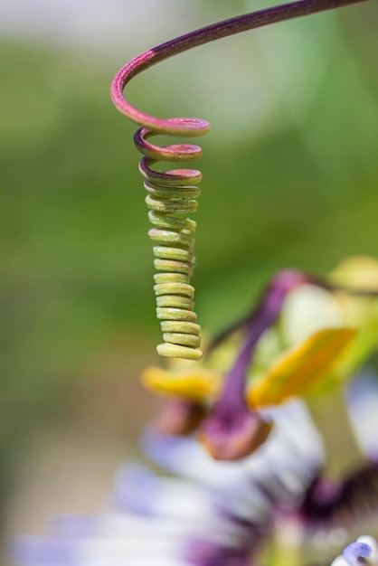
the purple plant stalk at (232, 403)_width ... 0.5cm
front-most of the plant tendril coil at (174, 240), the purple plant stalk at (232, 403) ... the plant tendril coil
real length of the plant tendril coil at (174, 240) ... 1.5cm
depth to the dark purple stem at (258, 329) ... 12.5cm
